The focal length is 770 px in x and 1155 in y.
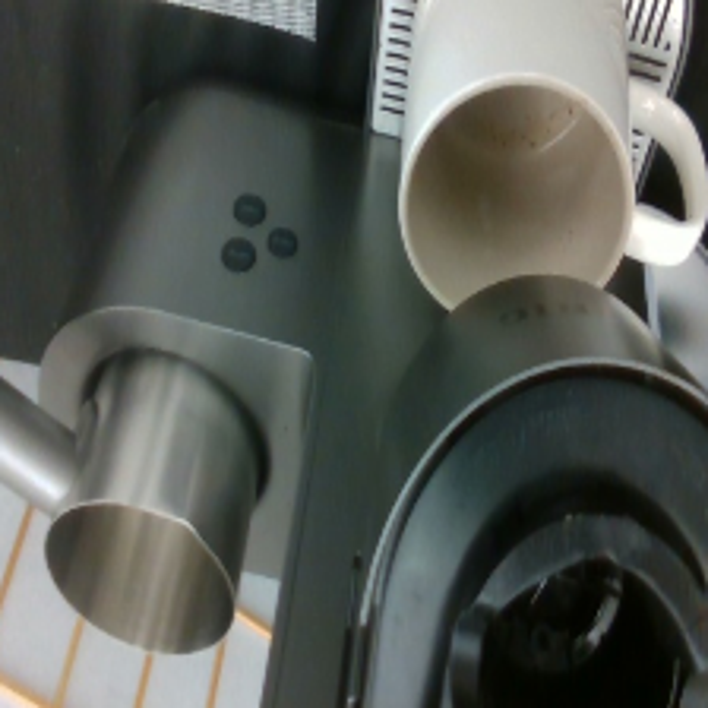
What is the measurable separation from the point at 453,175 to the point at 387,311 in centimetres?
6.3

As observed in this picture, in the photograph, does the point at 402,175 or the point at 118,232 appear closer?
the point at 402,175

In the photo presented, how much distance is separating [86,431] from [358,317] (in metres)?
0.129

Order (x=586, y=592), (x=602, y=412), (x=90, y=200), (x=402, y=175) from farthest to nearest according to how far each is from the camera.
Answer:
1. (x=90, y=200)
2. (x=402, y=175)
3. (x=586, y=592)
4. (x=602, y=412)

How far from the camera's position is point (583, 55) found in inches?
11.99

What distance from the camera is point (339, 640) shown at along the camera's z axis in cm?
28.7

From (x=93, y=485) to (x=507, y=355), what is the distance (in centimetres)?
21.9

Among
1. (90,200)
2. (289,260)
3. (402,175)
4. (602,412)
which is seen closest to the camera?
(602,412)

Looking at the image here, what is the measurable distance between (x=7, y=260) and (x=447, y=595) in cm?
46.6

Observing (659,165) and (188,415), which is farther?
(659,165)

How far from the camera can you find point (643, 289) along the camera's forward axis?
39.2 cm

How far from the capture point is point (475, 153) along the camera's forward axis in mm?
400

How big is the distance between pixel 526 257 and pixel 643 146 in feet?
0.286

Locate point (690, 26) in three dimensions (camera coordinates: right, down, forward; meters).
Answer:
(0.153, -0.103, 0.370)

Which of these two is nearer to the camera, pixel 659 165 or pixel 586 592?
pixel 586 592

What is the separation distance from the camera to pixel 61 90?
467mm

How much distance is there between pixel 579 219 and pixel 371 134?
12.2cm

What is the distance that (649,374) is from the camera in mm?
173

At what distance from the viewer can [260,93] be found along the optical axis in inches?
16.96

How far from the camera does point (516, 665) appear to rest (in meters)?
0.206

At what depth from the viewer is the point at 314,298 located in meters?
0.363

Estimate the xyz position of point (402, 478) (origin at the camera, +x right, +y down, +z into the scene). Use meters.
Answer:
(0.009, 0.020, 0.187)

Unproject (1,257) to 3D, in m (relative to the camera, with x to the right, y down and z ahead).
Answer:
(-0.255, -0.046, 0.551)
